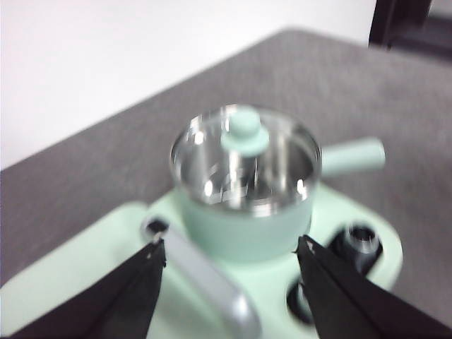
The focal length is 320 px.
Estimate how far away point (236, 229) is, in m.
0.30
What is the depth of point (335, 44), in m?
0.87
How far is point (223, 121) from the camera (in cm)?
38.8
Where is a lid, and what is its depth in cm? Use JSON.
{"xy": [239, 147], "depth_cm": 31.3}
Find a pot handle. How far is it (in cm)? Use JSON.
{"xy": [361, 155], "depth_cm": 36.5}
